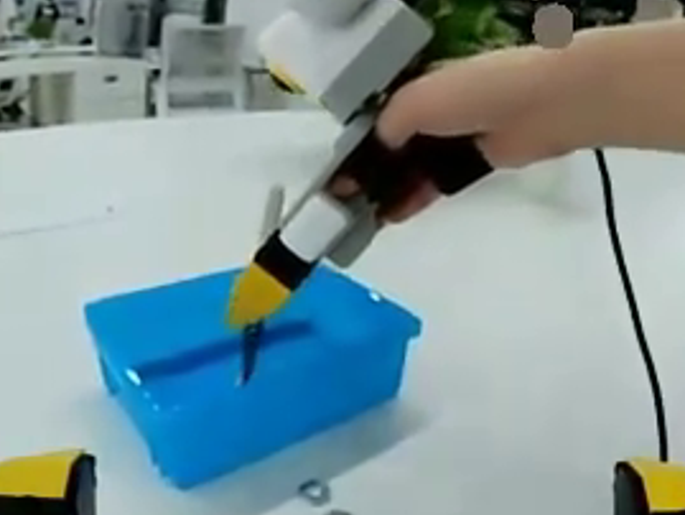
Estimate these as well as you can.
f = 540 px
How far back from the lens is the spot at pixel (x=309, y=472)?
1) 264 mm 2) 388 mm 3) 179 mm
1) 264 mm
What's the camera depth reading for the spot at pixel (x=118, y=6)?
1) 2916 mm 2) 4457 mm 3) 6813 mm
1) 2916 mm
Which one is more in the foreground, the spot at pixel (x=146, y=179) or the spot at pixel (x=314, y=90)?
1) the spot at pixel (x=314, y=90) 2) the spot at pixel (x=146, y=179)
1) the spot at pixel (x=314, y=90)
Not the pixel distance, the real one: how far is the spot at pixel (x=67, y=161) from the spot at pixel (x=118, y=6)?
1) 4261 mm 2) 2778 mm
2) 2778 mm
